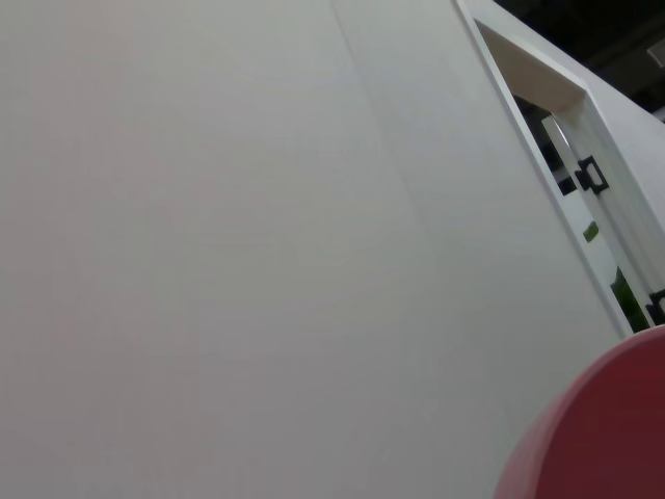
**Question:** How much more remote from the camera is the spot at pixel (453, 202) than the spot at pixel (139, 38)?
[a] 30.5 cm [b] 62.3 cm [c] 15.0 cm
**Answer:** a

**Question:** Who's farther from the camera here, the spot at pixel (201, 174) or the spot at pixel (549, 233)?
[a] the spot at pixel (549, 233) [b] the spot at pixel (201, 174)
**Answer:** a

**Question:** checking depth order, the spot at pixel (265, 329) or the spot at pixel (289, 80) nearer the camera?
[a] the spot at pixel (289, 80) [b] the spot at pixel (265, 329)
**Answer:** b

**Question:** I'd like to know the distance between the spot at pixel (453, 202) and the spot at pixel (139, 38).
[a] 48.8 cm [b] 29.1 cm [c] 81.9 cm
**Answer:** a

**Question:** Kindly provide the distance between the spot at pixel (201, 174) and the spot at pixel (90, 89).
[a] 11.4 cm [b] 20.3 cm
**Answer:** a

